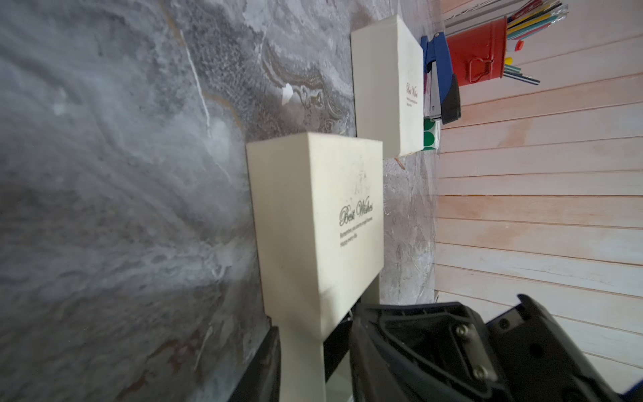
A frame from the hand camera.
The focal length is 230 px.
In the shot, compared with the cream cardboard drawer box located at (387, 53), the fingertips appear lower.
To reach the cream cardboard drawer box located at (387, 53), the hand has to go right.
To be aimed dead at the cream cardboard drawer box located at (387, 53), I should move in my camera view up.
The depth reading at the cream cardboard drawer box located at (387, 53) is 16.1 centimeters.
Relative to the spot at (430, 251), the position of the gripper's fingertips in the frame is lower.
